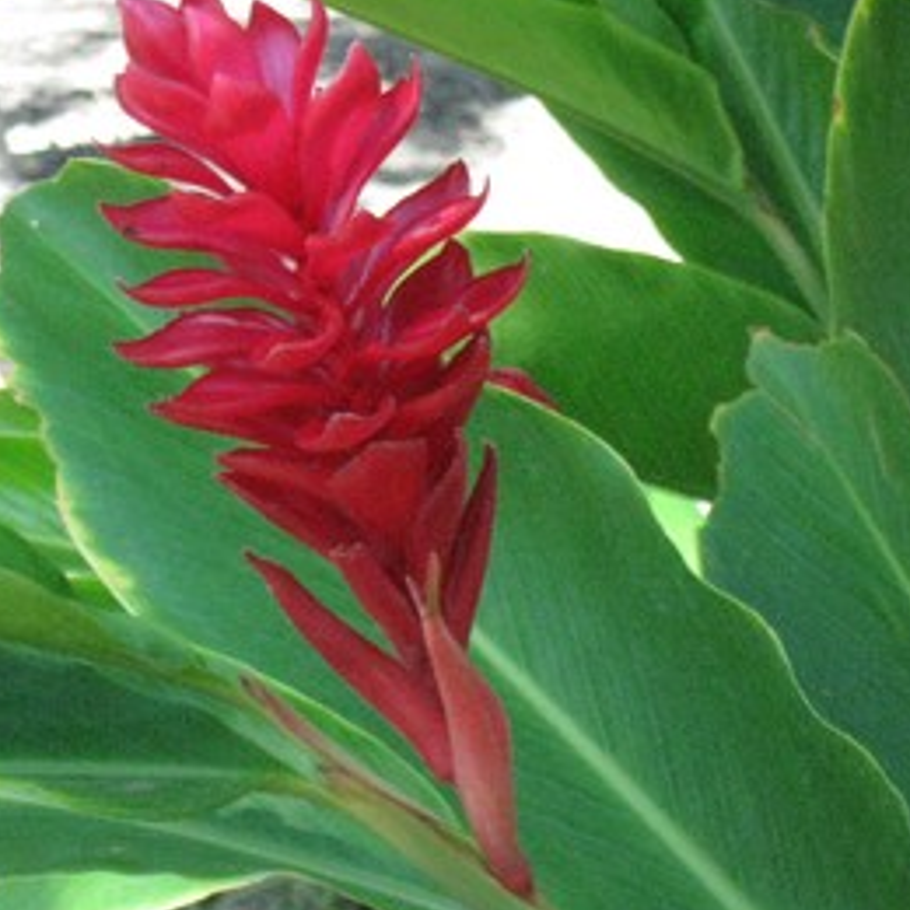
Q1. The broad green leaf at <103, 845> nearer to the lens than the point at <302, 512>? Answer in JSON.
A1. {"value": false}

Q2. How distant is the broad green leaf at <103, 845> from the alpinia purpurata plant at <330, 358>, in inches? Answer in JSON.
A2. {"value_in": 8.3}

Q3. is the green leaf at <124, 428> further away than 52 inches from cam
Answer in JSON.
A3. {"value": false}

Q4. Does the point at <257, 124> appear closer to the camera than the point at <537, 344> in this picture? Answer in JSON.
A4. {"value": true}

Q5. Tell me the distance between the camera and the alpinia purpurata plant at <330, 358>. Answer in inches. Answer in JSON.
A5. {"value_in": 26.8}

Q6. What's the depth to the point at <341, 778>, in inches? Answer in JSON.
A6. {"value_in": 29.7}

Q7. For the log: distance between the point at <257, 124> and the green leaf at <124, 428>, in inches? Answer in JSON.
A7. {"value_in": 9.2}

